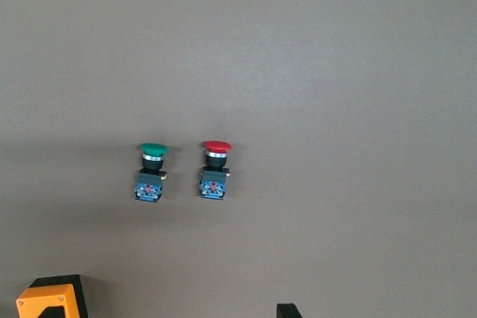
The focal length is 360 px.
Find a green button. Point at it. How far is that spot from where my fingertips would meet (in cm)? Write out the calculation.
Where the fingertips would meet: at (171, 311), depth ≈ 16.4 cm
Green button: at (152, 149), depth ≈ 49.0 cm
Forward = object depth − fingertip depth = 49.0 − 16.4 = 32.6 cm
Right of the fingertips ≈ -4.7 cm
Down from the fingertips ≈ -10.3 cm
Distance = √(forward² + right² + down²) = √(32.6² + (-4.7)² + (-10.3)²) = 34.5 cm
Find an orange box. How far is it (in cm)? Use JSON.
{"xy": [33, 299], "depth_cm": 50.0}
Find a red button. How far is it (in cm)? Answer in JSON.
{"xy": [214, 146], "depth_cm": 48.6}
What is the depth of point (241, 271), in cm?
55.2
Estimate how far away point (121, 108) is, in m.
0.502
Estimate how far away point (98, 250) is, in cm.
54.8
